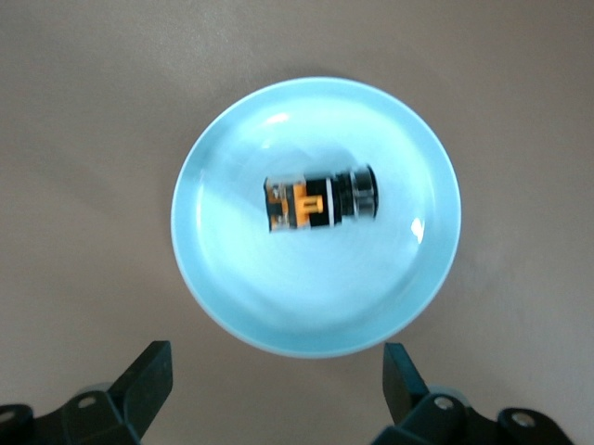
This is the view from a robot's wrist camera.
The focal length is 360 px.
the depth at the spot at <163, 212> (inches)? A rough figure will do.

Approximately 10 inches

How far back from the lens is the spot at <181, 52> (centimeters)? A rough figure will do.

Approximately 22 centimeters

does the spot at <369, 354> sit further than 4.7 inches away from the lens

Yes

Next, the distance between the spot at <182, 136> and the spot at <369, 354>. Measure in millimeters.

Approximately 212 millimeters

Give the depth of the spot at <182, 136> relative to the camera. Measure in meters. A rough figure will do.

Approximately 0.23 meters

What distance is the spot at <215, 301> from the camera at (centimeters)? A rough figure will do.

Approximately 25 centimeters

